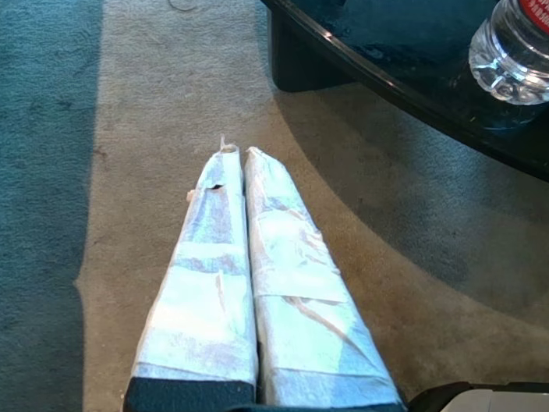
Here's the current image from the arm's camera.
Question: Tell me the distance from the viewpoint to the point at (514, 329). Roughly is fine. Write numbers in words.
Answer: Seventy-six centimetres.

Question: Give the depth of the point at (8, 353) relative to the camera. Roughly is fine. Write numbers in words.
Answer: Sixty-five centimetres.

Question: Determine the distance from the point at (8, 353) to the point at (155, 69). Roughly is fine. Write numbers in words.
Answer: Fifty centimetres.

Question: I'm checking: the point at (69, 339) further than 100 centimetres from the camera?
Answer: No.

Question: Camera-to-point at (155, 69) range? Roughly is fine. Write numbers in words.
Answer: Eighty-three centimetres.

